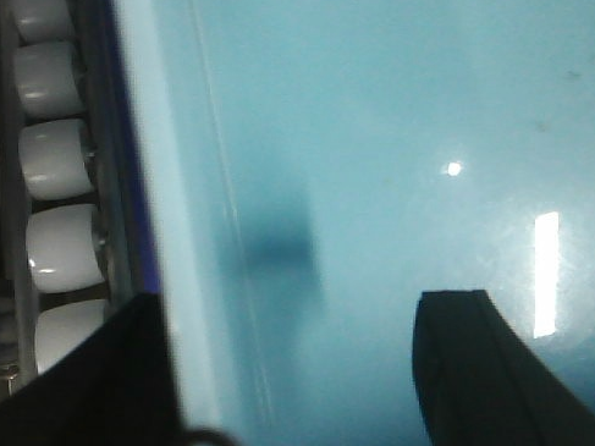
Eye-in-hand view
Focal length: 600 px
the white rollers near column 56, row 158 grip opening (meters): 0.03
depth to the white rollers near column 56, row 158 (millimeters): 248
